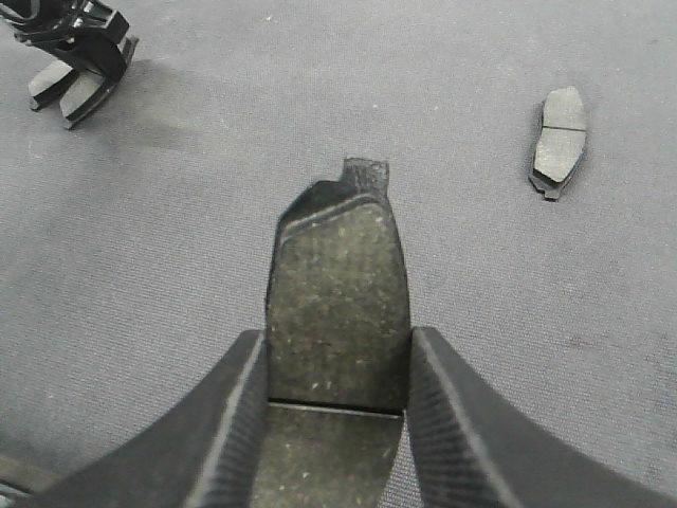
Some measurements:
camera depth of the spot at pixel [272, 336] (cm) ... 11.9
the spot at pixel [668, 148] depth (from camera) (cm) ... 41.1
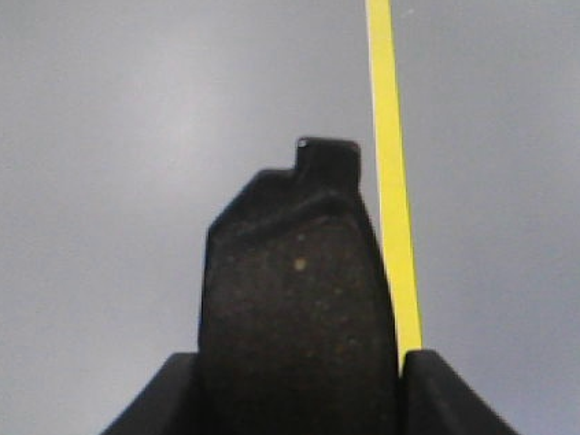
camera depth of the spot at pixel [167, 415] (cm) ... 9.7
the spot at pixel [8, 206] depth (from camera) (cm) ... 108.7
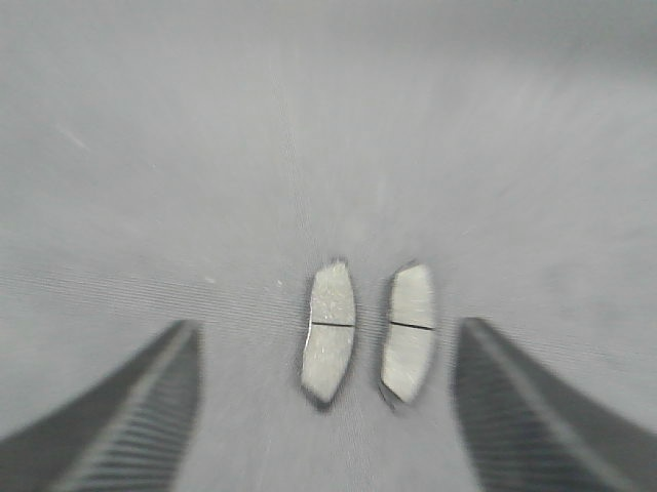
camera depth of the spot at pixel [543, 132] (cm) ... 46.0
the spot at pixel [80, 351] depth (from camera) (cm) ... 37.9
